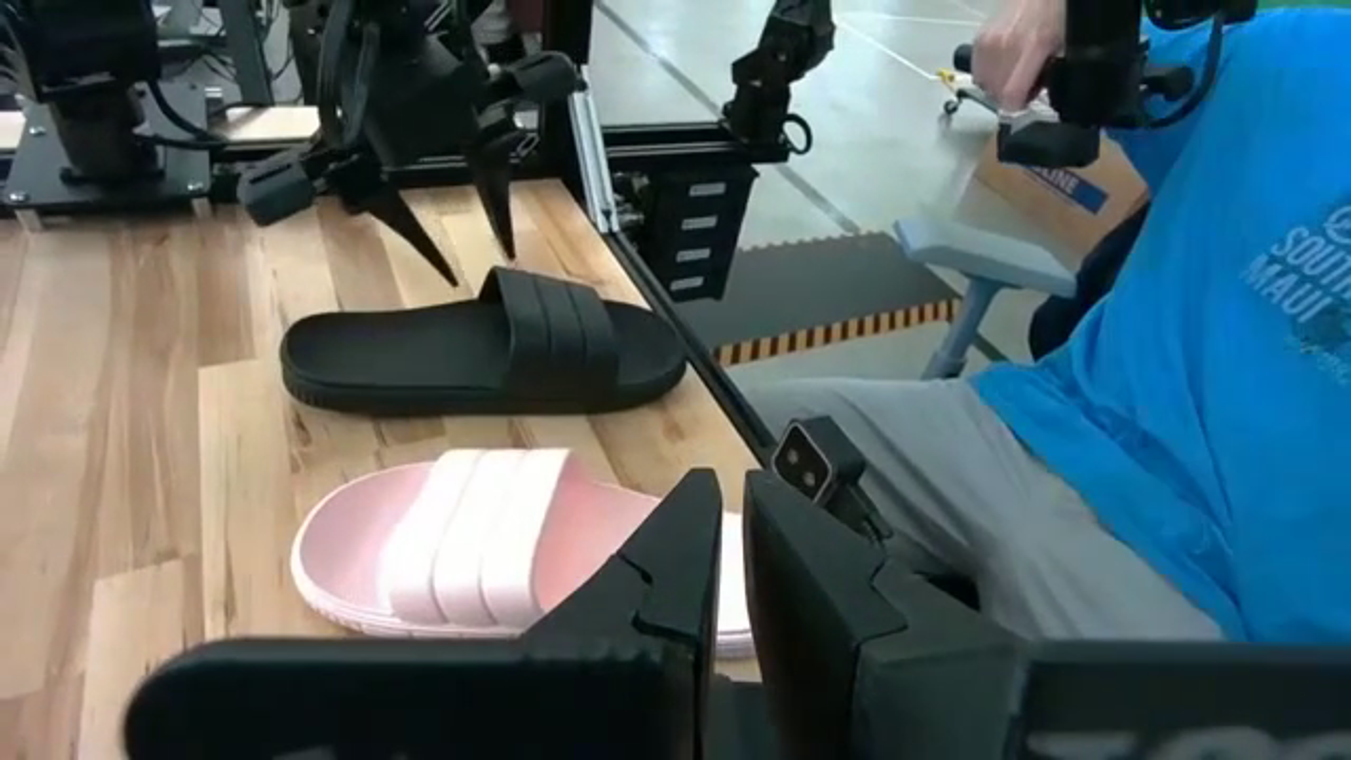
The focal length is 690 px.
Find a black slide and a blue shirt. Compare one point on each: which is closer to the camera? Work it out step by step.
Black slide: at (537, 349), depth ≈ 42.0 cm
Blue shirt: at (1185, 410), depth ≈ 58.1 cm
Comparison: 42.0 < 58.1
Closer to the camera: black slide
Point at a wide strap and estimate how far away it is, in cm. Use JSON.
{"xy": [514, 541], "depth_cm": 30.9}
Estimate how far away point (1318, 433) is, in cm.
51.3
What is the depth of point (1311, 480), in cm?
51.6
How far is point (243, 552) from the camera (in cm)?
35.1
